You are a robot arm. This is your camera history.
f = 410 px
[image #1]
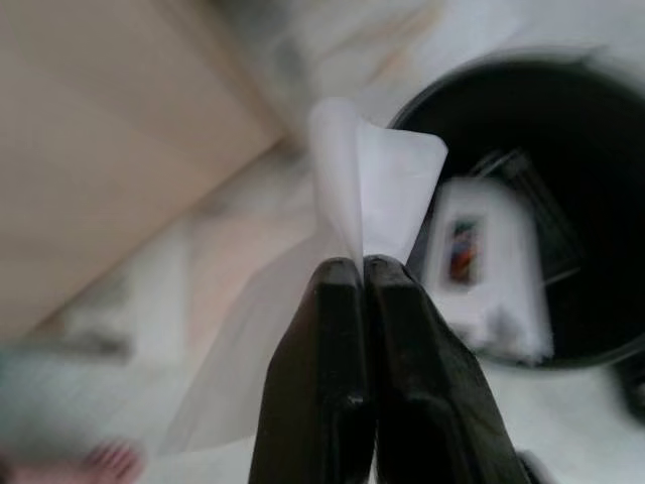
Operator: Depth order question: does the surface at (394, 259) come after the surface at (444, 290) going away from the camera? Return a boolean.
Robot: false
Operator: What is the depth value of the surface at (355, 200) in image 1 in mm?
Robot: 104 mm
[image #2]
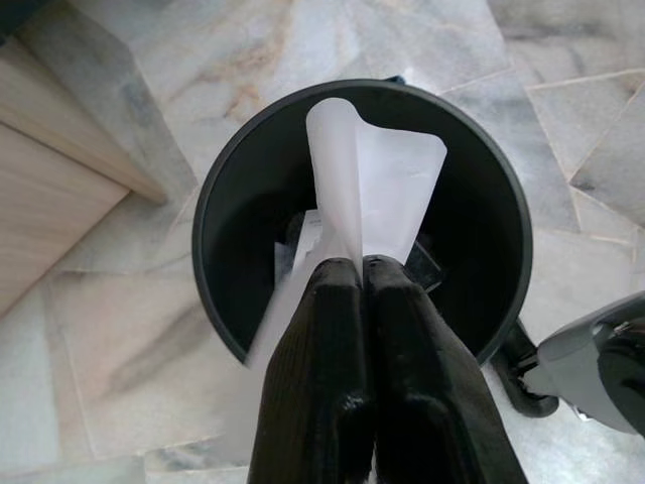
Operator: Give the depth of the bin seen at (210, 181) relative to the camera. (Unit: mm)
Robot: 331 mm
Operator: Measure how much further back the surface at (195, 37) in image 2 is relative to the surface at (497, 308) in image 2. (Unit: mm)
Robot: 354 mm
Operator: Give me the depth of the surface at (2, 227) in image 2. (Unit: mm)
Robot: 443 mm
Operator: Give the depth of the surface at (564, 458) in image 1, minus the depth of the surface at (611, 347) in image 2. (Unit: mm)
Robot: 238 mm
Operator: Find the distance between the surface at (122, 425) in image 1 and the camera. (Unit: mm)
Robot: 755 mm
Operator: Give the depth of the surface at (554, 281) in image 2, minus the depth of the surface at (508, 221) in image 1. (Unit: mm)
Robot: 166 mm
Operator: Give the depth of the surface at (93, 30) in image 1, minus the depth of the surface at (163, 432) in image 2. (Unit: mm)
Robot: -278 mm
